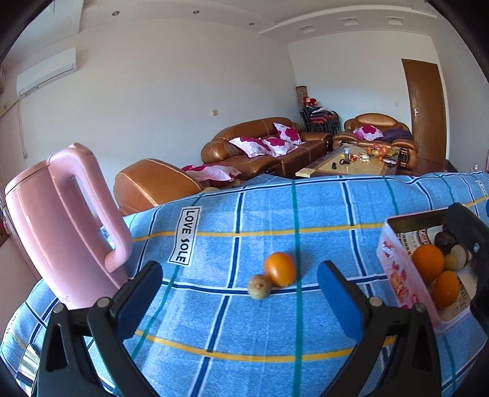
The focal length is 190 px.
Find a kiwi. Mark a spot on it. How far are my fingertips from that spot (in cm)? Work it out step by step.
Where the fingertips would meet: at (238, 257), depth ≈ 13.1 cm
Kiwi: at (259, 286), depth ≈ 17.6 cm
Ahead = object depth − fingertip depth = 17.6 − 13.1 = 4.5 cm
Right of the fingertips ≈ 2.1 cm
Down from the fingertips ≈ 4.3 cm
Straight-line distance = √(ahead² + right² + down²) = √(4.5² + 2.1² + 4.3²) = 6.6 cm
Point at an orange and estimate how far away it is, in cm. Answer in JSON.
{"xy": [279, 269], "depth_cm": 18.6}
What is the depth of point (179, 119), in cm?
209.0
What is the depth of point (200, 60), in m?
2.019
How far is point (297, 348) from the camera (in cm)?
12.3
